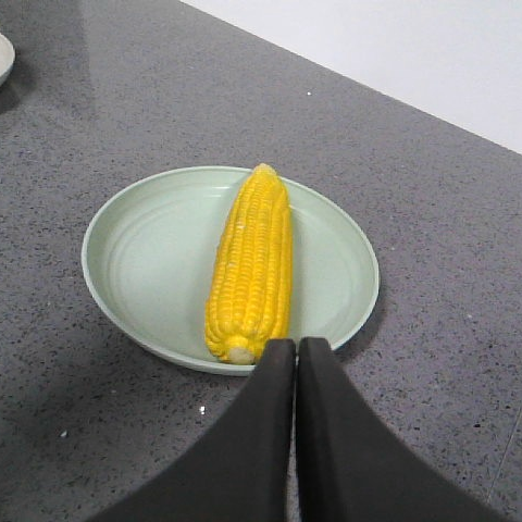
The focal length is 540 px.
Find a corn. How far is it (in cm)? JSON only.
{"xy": [247, 307], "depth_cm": 30.2}
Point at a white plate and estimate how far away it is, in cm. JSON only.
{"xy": [150, 239], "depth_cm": 36.2}
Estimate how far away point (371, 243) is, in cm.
41.1
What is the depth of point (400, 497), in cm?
6.6
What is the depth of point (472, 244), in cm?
43.7
